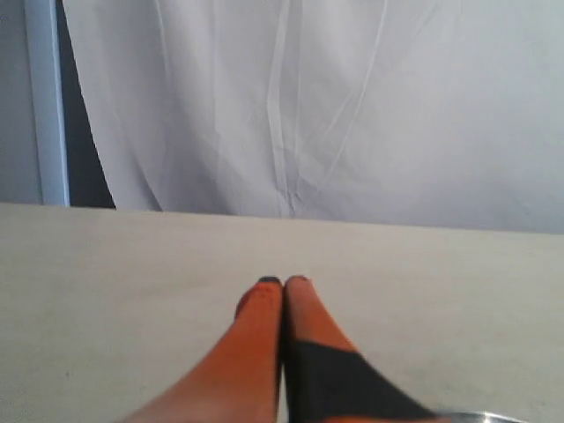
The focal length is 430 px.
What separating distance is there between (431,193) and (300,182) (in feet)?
0.851

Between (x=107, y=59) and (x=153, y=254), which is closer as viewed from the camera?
(x=153, y=254)

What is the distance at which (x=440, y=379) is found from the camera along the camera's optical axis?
40.4 cm

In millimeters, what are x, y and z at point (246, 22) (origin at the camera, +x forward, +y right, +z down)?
(713, -55, -277)

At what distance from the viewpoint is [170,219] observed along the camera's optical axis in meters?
0.662

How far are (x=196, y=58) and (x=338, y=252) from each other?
39.8 centimetres

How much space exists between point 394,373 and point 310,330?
0.362 meters

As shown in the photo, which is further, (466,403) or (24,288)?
(24,288)

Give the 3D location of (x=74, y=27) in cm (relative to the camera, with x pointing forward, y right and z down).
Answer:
(71.5, -33.5, -26.8)

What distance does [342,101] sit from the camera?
30.56 inches

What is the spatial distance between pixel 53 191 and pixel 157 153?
0.318 m

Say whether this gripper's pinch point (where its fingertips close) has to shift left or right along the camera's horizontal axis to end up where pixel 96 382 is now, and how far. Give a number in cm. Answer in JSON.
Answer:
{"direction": "left", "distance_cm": 15.1}

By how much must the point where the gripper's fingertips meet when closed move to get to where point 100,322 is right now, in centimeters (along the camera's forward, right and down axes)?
(30.7, -17.6, 9.6)

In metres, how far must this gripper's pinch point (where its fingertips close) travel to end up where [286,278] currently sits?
0.427

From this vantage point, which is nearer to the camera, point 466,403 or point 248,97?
point 466,403

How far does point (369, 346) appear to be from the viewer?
0.436 m

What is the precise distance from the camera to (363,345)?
0.435m

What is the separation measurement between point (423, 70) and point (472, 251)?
0.318m

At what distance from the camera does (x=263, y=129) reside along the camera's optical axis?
0.788m

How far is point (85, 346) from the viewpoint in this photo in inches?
15.49

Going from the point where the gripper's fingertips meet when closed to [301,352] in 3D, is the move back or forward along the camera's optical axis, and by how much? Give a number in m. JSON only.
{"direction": "back", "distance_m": 0.040}

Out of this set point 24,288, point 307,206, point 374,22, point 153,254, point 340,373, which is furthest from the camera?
point 307,206

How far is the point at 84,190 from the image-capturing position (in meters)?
0.959

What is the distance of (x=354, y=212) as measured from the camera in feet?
2.843

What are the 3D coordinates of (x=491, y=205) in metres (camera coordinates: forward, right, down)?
(0.873, 0.421, 0.028)

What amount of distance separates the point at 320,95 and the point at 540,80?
1.272 ft

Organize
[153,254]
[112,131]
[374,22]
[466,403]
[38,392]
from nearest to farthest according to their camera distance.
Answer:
[38,392] < [466,403] < [153,254] < [374,22] < [112,131]
